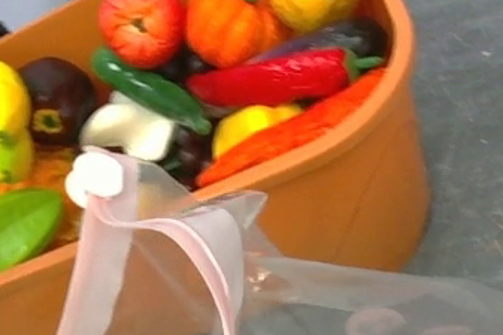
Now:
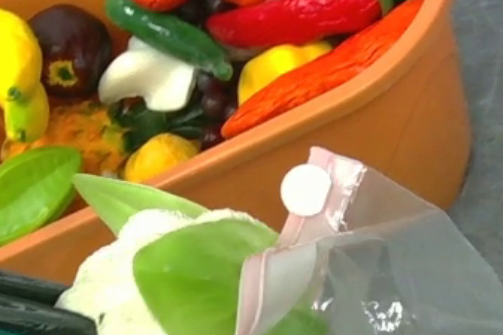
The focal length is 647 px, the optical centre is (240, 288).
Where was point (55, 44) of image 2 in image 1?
[43, 93]
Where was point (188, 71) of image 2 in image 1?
[167, 124]
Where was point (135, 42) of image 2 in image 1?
[117, 96]
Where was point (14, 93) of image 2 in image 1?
[1, 136]
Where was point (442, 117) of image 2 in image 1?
[402, 177]
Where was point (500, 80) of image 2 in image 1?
[456, 147]
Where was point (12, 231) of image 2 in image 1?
out of view
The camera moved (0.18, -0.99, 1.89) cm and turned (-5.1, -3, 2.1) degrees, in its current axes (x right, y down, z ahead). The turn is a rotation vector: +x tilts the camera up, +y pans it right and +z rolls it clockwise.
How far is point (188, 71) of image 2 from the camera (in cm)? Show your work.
In image 1: (167, 124)
Lens distortion: small
Corrected for the turn = (167, 124) rotated by (5.1, 3, -2.1) degrees = (193, 64)
Parallax in y = 64 - 71 = -7 px, too small to triangulate
Depth: about 49.6 cm
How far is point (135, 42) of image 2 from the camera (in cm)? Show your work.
In image 1: (117, 96)
Lens distortion: small
Corrected for the turn = (117, 96) rotated by (5.1, 3, -2.1) degrees = (140, 38)
Parallax in x = 140 - 135 = 5 px, too small to triangulate
Depth: about 51.5 cm
